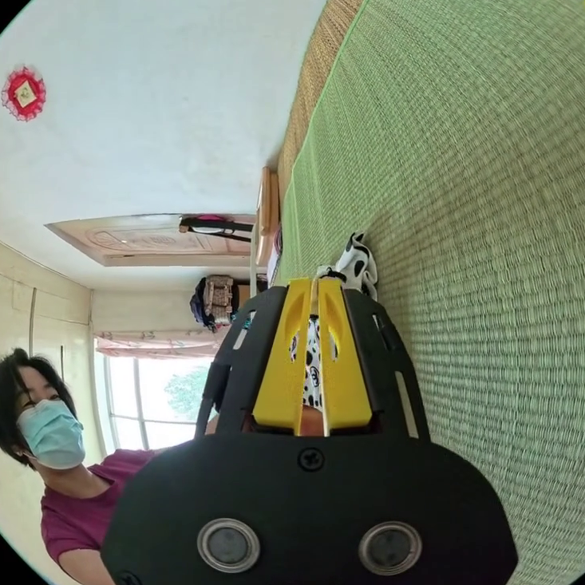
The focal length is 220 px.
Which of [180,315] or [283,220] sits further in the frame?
[180,315]

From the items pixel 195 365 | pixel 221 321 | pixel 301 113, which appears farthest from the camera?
pixel 195 365

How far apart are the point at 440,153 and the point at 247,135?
0.83m

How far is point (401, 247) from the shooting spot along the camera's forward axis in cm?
17.1

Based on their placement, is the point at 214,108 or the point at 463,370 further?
the point at 214,108

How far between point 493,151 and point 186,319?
339.0 centimetres

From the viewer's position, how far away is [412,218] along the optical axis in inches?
6.14

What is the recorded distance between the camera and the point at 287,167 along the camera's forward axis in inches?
26.48

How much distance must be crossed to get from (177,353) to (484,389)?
3.37m

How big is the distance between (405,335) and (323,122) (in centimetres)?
39.7

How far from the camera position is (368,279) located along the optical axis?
20.9cm

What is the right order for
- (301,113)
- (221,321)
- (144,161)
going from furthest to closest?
1. (221,321)
2. (144,161)
3. (301,113)

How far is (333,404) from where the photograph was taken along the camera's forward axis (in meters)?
0.06

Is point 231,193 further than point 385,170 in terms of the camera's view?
Yes

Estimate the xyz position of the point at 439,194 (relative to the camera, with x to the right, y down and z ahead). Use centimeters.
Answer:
(10.1, -6.8, 12.5)

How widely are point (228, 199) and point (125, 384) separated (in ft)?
11.41

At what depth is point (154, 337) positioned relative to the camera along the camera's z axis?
2.87 m

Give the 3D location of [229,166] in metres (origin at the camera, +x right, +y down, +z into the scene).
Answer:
(-0.291, -0.556, 0.891)

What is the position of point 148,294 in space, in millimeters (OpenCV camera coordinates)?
(-2121, 31, 2950)

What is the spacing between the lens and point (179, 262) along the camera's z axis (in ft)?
7.01

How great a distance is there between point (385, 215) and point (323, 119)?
0.965ft

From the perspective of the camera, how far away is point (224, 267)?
228.5cm

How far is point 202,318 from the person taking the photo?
233.0cm
